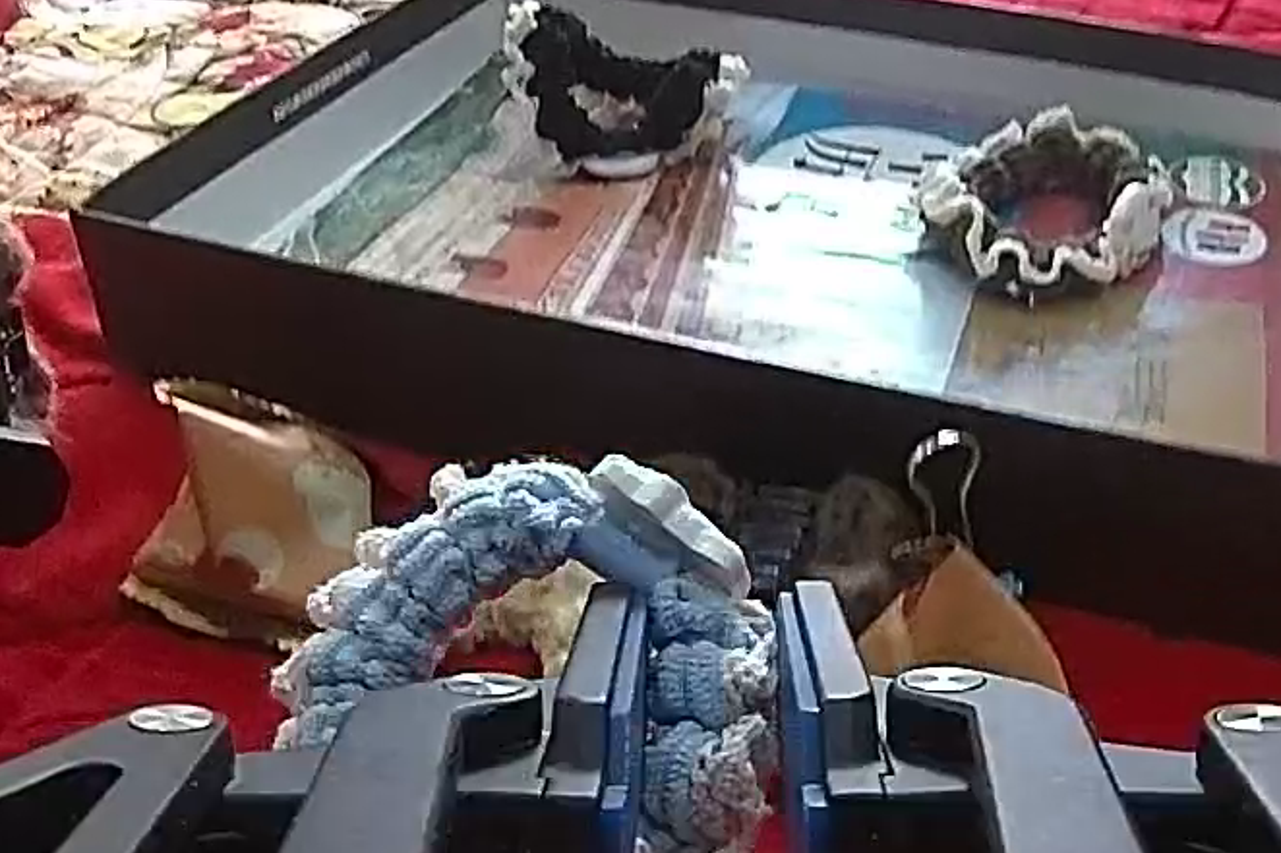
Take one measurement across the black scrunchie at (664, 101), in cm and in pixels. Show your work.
Real size ≈ 5.0 cm
Edge pixels: (530, 76), (700, 123)
Apparent size = √((700 - 530)² + (123 - 76)²) = 176 px
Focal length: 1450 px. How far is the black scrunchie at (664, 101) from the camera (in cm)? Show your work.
Distance from the camera = focal length · real size / apparent size = 1450 · 5.0 / 176 = 41.2 cm
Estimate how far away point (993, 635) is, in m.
0.21
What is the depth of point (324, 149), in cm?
40.9
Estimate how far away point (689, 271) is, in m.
0.36
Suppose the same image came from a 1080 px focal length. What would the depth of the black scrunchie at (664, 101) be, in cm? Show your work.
Distance from the camera = focal length · real size / apparent size = 1080 · 5.0 / 176 = 30.7 cm
